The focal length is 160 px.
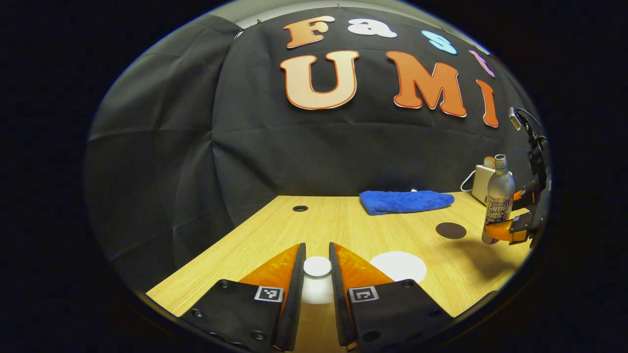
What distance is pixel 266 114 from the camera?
57.9 cm

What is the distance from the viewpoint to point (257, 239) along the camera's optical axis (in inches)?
13.90

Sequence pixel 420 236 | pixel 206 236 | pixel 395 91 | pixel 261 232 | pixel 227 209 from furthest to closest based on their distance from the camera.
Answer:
pixel 227 209
pixel 206 236
pixel 395 91
pixel 261 232
pixel 420 236

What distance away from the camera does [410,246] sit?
27.2 centimetres

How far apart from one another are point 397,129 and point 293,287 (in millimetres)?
617

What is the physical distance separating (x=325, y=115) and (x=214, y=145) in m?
0.483

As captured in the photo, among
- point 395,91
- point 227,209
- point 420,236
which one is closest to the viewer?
point 420,236

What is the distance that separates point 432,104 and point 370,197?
0.490m

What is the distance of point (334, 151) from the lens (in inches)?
23.52

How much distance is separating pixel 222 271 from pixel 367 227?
0.371 m

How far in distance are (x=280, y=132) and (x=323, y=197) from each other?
0.357 meters

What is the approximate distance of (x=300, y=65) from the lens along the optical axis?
48.9 centimetres

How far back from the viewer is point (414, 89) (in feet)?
1.321

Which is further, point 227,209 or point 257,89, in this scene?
point 227,209

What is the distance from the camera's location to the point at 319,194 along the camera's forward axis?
67.3 centimetres

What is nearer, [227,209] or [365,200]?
[365,200]

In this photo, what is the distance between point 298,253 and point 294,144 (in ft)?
1.796

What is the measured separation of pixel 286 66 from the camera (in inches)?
19.62

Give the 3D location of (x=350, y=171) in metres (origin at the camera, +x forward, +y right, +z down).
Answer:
(0.614, 0.144, -0.040)

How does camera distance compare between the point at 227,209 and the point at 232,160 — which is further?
the point at 227,209

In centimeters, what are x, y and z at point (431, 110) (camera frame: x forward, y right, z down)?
(42.4, 45.4, -30.9)

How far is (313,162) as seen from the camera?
0.625 metres

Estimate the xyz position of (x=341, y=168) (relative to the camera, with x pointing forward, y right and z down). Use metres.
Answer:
(0.616, 0.108, -0.055)
